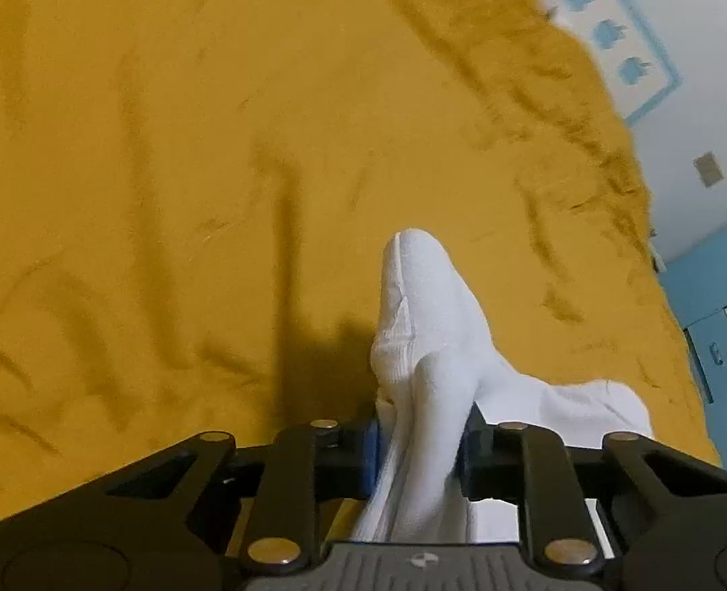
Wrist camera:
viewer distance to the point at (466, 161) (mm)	486
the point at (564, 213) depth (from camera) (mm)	664
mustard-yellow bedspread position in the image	(149, 102)
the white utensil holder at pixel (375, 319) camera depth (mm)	not found
